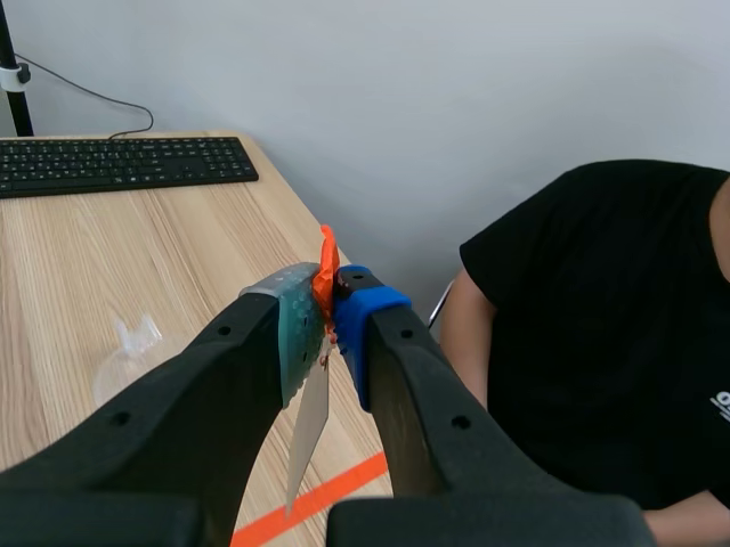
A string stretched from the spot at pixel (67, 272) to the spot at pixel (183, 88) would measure 455mm.
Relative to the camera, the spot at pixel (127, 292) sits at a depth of 519mm.
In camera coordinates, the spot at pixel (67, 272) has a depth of 515mm.
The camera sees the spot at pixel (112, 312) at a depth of 494mm.
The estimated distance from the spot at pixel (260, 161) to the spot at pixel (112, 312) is 402mm.
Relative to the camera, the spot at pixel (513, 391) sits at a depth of 659mm.
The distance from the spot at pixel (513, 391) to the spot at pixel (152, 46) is 836mm.
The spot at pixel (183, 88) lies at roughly 817mm from the camera.
